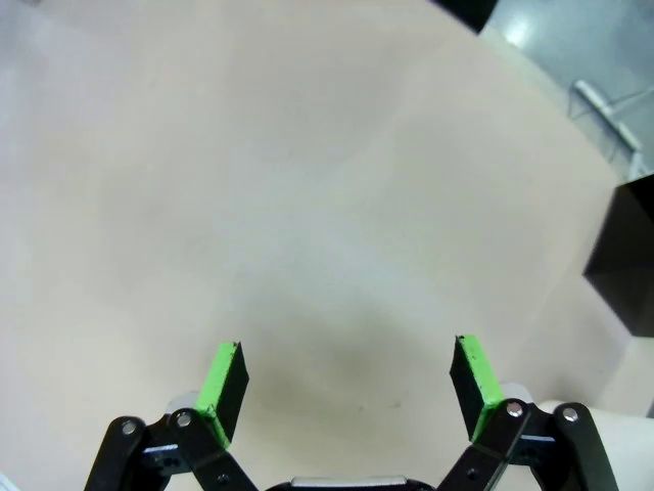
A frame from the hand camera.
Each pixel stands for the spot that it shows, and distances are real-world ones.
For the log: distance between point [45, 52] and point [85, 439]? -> approx. 13.7 inches
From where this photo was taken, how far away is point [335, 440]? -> approx. 9.7 inches
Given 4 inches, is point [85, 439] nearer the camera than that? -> no
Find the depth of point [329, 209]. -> approx. 10.3 inches
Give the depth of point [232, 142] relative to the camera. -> approx. 10.1 inches
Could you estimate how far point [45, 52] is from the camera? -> approx. 9.6 inches
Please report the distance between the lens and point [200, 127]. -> approx. 10.0 inches
